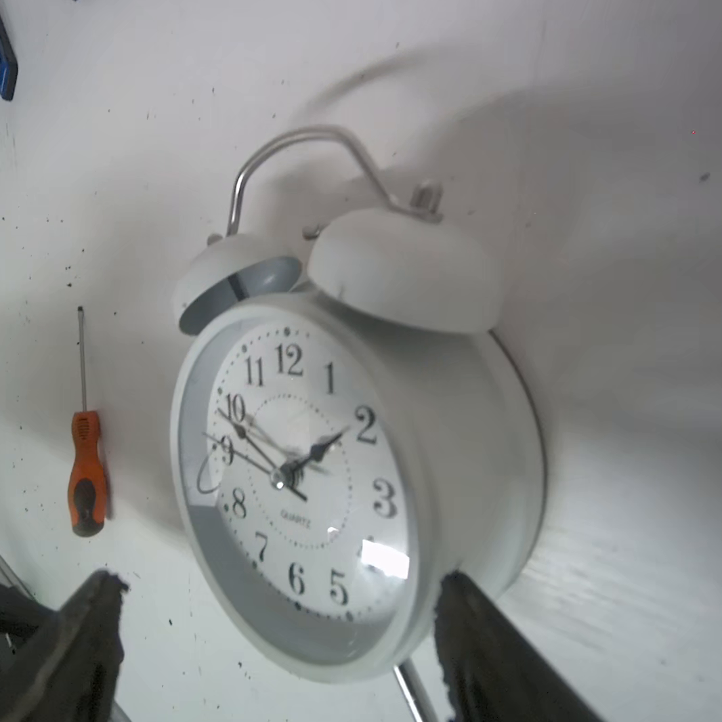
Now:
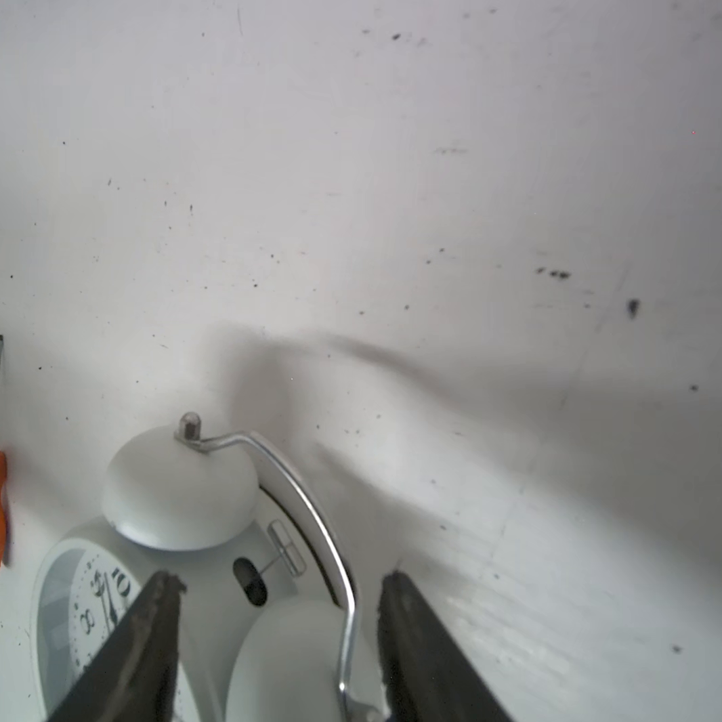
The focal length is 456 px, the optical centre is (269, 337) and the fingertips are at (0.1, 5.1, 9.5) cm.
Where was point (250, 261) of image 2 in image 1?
[267, 97]
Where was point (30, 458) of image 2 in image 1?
[119, 417]
